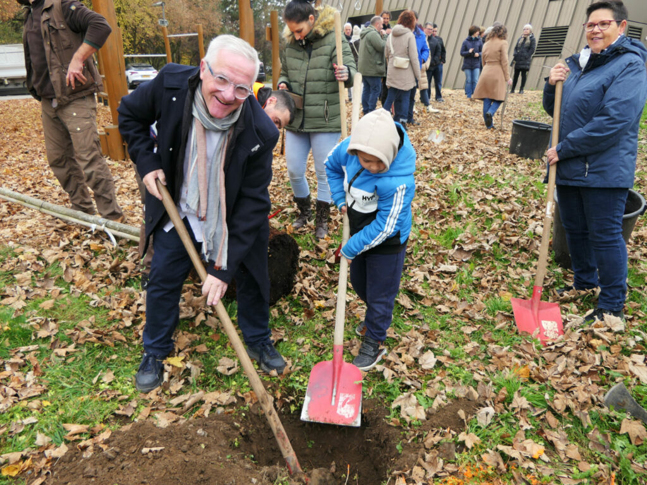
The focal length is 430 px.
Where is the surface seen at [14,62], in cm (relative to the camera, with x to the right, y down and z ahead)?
(-1168, -680, 1608)

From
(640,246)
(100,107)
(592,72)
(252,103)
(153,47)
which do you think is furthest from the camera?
(153,47)

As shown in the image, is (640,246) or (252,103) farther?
(640,246)

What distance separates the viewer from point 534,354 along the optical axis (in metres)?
3.38

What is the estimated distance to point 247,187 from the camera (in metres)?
2.61

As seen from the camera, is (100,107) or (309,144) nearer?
(309,144)

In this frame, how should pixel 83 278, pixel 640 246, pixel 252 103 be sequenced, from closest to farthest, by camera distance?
pixel 252 103 < pixel 83 278 < pixel 640 246

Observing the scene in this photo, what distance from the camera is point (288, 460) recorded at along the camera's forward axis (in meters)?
2.48

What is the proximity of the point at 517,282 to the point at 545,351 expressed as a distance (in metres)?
1.12

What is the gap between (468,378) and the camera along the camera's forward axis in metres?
3.19

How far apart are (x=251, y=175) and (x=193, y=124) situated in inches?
17.3

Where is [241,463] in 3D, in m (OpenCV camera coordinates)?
(-0.47, 1.28, 2.46)

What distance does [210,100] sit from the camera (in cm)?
229

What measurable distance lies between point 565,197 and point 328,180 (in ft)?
7.14

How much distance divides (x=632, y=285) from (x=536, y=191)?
7.37 ft

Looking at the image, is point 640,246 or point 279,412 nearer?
point 279,412

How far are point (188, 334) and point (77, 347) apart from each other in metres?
0.82

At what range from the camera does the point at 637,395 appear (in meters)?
2.98

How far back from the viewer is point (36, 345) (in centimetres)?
326

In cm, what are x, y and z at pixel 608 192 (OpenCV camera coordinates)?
(226, -39, 337)

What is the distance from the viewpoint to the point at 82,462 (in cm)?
239

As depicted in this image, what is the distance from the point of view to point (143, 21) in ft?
70.8

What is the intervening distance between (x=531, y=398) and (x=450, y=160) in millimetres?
5363
